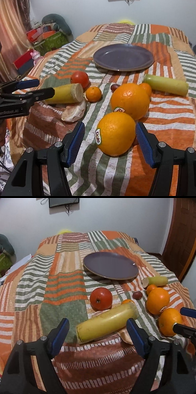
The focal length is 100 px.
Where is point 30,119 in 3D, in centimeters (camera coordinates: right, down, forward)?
(-16.5, 5.0, 21.2)

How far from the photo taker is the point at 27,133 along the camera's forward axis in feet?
0.663

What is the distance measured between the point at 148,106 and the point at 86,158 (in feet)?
0.407

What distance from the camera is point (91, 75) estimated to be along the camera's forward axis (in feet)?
0.965

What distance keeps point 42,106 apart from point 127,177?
0.239 metres

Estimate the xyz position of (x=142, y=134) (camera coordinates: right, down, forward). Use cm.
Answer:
(4.0, 3.3, 8.5)

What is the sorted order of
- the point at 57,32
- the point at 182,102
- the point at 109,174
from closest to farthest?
1. the point at 109,174
2. the point at 182,102
3. the point at 57,32

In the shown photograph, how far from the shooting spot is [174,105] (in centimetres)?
16.9

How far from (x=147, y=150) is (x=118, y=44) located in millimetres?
390

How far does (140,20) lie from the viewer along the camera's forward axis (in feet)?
3.228

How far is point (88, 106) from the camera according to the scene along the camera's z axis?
8.55 inches

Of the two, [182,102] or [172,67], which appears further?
[172,67]

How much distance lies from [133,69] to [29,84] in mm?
250

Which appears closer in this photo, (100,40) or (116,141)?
(116,141)

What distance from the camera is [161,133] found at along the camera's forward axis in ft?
0.471

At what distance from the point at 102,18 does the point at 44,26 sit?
36.58 inches

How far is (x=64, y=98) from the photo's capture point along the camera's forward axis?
0.197 meters

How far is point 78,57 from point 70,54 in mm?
78

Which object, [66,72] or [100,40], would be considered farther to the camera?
[100,40]

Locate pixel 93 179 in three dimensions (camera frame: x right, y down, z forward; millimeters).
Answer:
(-10, 111, 111)

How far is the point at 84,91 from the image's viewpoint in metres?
0.256

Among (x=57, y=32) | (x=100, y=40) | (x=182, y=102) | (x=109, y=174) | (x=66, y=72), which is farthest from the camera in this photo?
(x=57, y=32)

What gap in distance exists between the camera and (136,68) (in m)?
0.248
